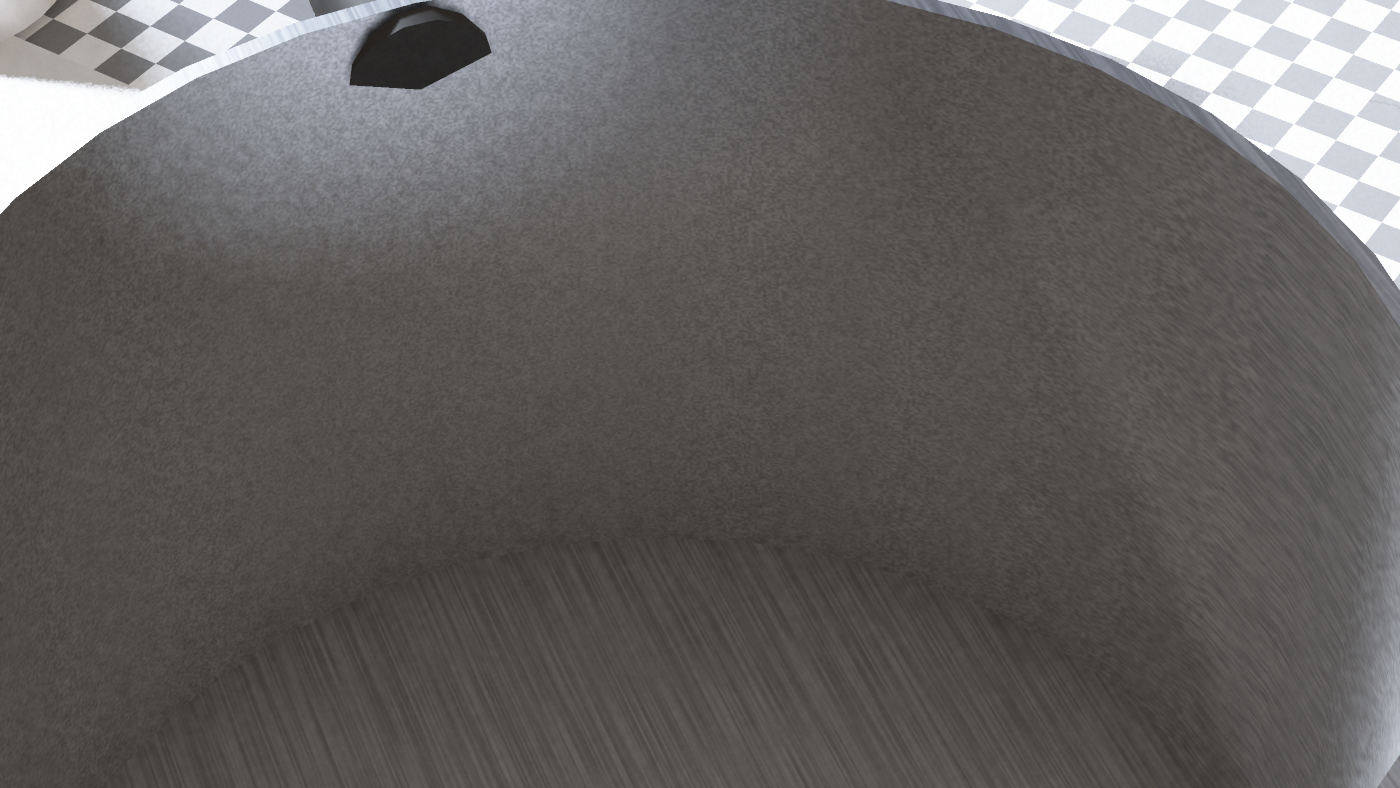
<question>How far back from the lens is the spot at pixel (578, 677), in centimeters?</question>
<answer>52.8</answer>
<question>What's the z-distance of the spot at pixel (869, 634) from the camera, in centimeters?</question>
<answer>53.5</answer>
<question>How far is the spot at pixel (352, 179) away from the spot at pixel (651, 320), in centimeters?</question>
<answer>5.8</answer>
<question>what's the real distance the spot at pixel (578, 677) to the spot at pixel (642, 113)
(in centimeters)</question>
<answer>9.4</answer>
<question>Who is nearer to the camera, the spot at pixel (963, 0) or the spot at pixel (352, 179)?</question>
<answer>spot at pixel (352, 179)</answer>
